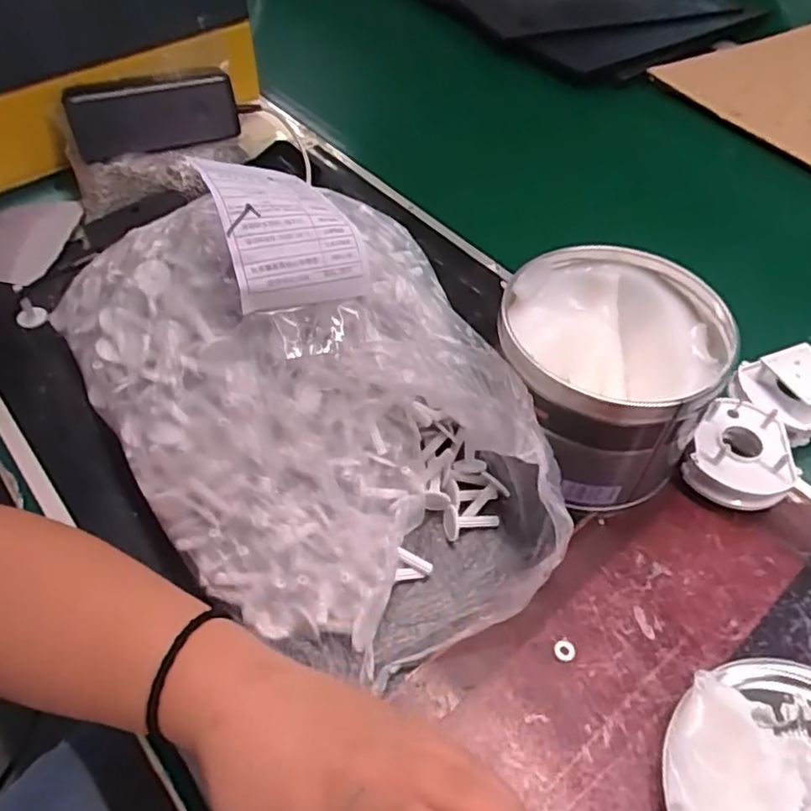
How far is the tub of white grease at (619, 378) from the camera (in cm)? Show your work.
Edge pixels: (614, 245), (614, 512)
Physical span ≈ 16.3 cm
Apparent span = 512 − 245 = 267 px
Focal length ≈ 650 px
Distance from the camera = focal length × physical span ÷ apparent span = 650 × 16.3 ÷ 267 = 39.7 cm
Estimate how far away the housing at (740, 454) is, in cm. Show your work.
Edge pixels: (680, 469), (797, 469)
Physical span ≈ 7.3 cm
Apparent span = 797 − 680 = 117 px
Distance from the camera = focal length × physical span ÷ apparent span = 650 × 7.3 ÷ 117 = 40.6 cm
